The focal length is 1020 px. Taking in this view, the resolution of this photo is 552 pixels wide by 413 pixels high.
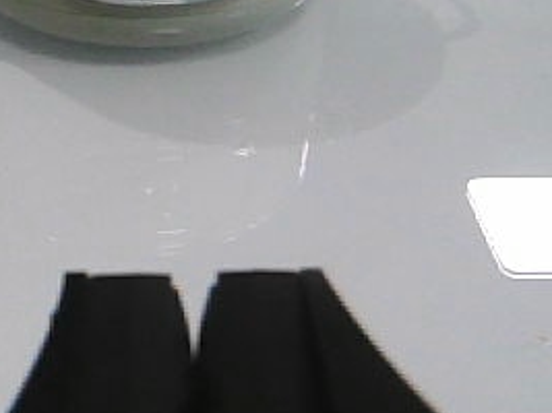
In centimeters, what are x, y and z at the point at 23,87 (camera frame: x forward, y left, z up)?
(56.2, 14.2, 6.6)

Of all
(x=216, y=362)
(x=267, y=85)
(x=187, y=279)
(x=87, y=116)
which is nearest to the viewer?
(x=216, y=362)

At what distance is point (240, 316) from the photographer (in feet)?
0.381

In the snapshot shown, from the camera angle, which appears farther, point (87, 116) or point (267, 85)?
point (267, 85)

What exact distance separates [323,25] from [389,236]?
21.1 centimetres

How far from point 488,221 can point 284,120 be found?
12.2 cm

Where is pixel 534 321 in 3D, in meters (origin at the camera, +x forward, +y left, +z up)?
(0.446, -0.106, -0.046)

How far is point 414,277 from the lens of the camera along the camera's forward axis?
459 mm

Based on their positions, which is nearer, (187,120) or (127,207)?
(127,207)

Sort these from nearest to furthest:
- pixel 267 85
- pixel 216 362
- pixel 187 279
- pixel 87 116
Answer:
pixel 216 362 < pixel 187 279 < pixel 87 116 < pixel 267 85

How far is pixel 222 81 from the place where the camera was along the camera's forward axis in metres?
0.582

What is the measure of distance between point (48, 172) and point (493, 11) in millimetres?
330

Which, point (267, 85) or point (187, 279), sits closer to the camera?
point (187, 279)

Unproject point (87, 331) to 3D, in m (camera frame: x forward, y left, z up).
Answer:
(0.109, 0.020, -0.013)

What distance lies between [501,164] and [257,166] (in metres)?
0.125

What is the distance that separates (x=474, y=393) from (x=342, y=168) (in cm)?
14.7

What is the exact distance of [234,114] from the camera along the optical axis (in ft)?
1.820

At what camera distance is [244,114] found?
0.555 meters

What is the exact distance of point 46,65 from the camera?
584 mm

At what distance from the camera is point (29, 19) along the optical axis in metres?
0.574

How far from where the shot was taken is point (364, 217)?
1.605ft

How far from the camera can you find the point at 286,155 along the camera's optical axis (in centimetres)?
52.5

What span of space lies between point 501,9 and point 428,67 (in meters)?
0.102
